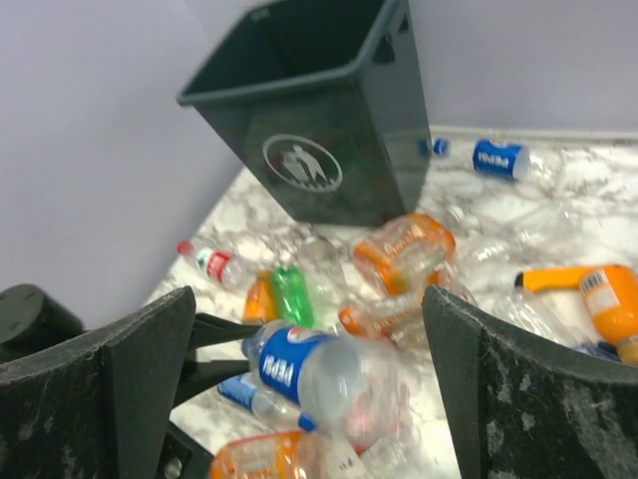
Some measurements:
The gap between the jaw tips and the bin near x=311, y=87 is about 37.4 centimetres.
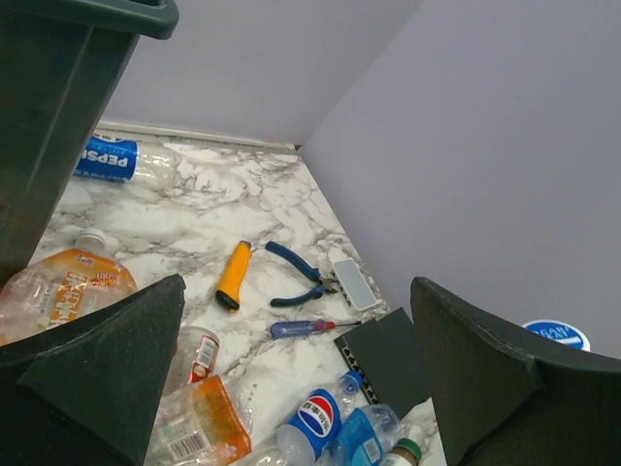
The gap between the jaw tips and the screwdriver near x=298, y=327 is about 44.9 centimetres.
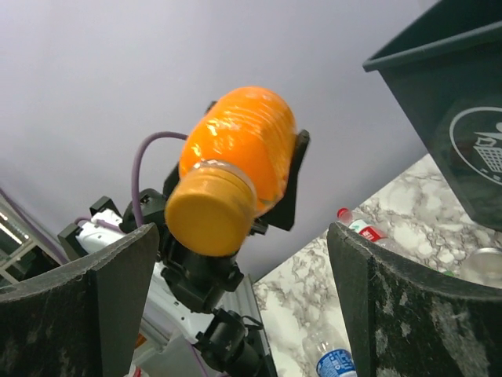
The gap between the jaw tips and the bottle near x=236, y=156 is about 3.7 centimetres.
